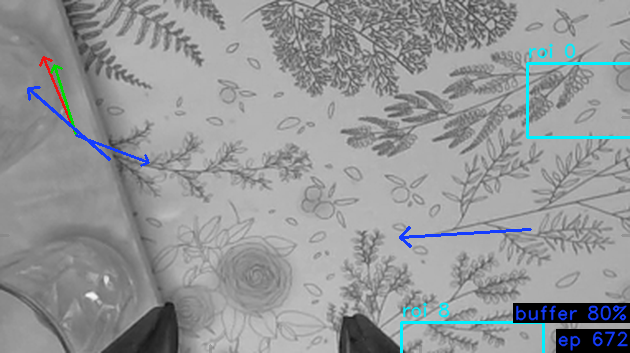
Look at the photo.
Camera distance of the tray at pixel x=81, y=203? Approximately 13.3 in.
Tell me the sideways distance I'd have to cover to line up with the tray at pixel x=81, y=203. Left by 3.7 in.
